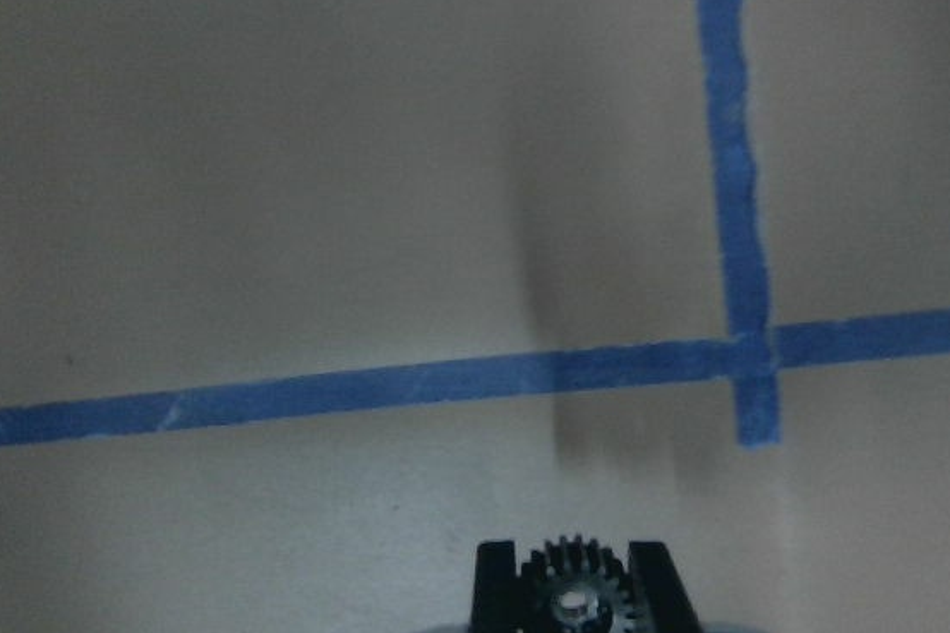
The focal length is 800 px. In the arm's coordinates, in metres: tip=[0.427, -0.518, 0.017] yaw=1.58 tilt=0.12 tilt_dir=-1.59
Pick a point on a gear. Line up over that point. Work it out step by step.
Gear: pixel (577, 601)
Spot straight below the gripper: (571, 592)
Offset right in the picture: about 0.000 m
Offset up in the picture: about -0.006 m
Picture right, in the arm's axes = (cos(yaw), sin(yaw)) = (cos(1.58), sin(1.58)) = (-0.009, 1.000)
Picture up, in the arm's axes = (-sin(yaw), cos(yaw)) = (-1.000, -0.009)
Move = offset right * picture right + offset up * picture up = 0.000 * (-0.009, 1.000) + (-0.006) * (-1.000, -0.009) = (0.006, 0.000) m
Goal = tip + move = (0.427, -0.518) + (0.006, 0.000) = (0.433, -0.518) m
Distance to move = sqrt(0.006^2 + 0.000^2) = 0.006 m
Lined up before the move (within 0.02 m)? 0.006 < 0.02, so yes
